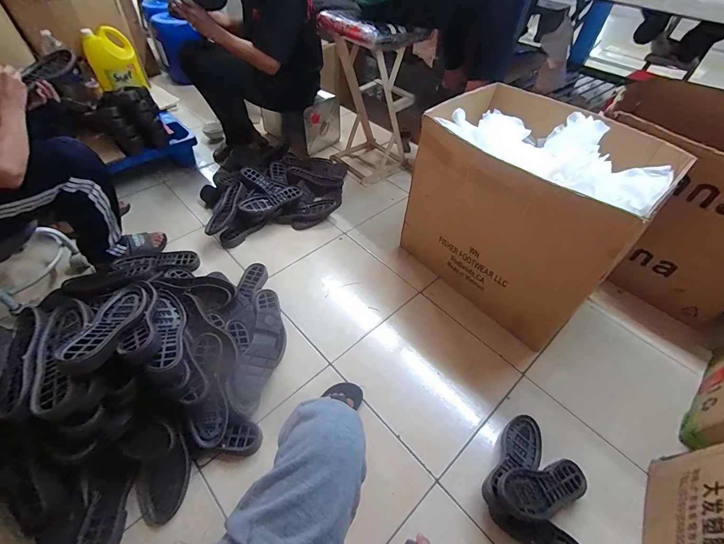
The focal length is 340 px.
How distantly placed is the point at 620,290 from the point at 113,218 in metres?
1.818

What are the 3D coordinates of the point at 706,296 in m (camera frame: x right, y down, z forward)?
(1.099, 0.078, 1.076)

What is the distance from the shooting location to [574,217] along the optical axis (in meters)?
0.789

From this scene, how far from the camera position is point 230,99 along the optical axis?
60.00 inches

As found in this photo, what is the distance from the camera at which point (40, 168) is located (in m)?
0.836

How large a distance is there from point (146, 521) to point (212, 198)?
109.1cm

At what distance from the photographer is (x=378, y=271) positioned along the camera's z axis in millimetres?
1245

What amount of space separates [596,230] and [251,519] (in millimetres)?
840

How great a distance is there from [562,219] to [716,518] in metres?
0.629

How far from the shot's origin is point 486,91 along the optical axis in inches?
43.93

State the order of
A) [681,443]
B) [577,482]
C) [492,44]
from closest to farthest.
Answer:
[577,482]
[681,443]
[492,44]

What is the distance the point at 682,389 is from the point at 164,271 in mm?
1636

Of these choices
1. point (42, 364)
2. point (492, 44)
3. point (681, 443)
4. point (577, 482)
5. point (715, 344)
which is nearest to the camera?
point (42, 364)

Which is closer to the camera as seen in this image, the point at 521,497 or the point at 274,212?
the point at 521,497

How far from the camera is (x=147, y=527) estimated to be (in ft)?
2.392

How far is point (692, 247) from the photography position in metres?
1.089

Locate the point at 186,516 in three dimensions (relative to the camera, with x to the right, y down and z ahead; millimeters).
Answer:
(-385, 538, 741)

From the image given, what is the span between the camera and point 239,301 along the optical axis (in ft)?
3.471

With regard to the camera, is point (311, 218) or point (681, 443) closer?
point (681, 443)

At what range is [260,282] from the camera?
1.167 metres

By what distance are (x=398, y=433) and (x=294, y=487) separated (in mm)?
544

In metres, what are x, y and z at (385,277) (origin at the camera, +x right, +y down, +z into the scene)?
(0.086, 0.018, 1.225)

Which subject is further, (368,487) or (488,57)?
(488,57)
